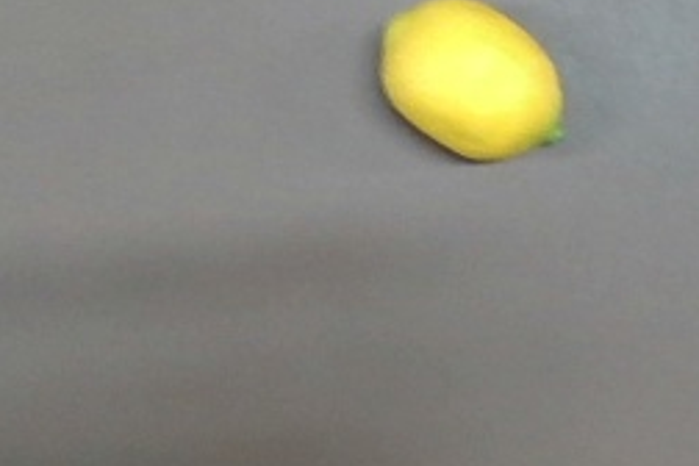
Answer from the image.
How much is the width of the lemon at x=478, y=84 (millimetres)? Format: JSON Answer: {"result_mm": 81}
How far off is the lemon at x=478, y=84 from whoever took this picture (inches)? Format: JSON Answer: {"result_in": 18.0}
